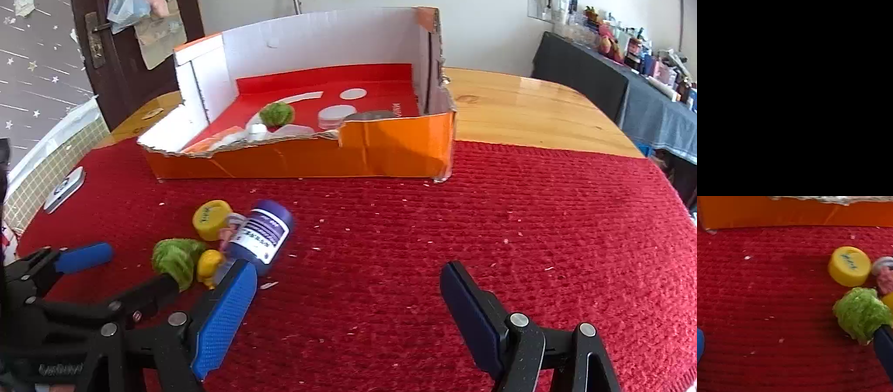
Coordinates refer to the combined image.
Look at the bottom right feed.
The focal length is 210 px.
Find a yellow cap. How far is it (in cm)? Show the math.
Location: (849, 266)
Edge pixels: (828, 261), (870, 272)
Size in the image = sqrt((870 - 828)**2 + (272 - 261)**2) = 43 px
Physical size ~ 3.0 cm
Distance from the camera = focal length * physical size / size in the image = 210 * 3.0 / 43 = 14.7 cm
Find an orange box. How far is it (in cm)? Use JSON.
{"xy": [822, 217], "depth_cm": 16.4}
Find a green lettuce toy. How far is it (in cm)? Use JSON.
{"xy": [862, 313], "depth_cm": 10.2}
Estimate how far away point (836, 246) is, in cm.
16.7
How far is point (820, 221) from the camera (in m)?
0.17
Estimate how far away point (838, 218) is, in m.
0.17
